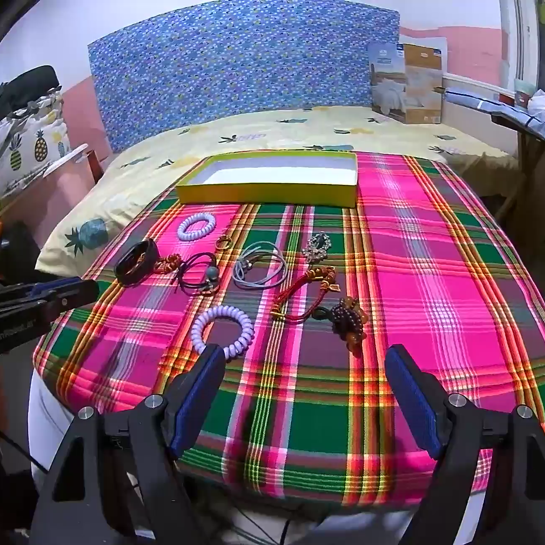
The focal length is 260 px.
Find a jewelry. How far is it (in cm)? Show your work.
Pixel: (252, 252)
Edge pixels: (234, 265), (286, 265)
Size in the image = 286 - 234 = 52 px
True size ≈ 4.9 cm
Depth = focal length × true size / size in the image = 260 × 4.9 / 52 = 24.5 cm
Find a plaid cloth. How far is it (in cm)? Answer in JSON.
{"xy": [305, 419], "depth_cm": 14.0}
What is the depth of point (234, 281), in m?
0.228
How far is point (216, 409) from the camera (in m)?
0.143
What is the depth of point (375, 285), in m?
0.221
